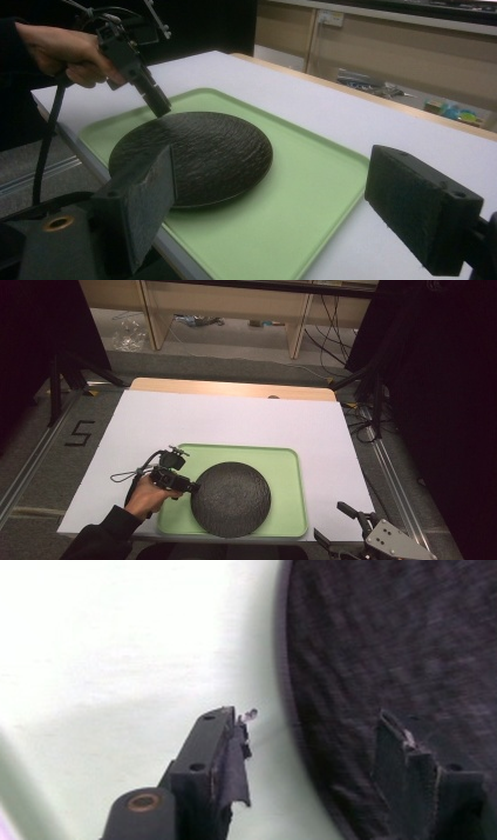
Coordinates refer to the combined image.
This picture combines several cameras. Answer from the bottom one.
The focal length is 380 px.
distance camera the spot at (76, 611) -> 129 mm
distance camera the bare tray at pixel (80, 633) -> 128 mm
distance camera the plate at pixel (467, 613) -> 144 mm
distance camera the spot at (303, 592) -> 120 mm
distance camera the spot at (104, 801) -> 120 mm
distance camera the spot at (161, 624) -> 133 mm
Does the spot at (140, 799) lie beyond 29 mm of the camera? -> Yes
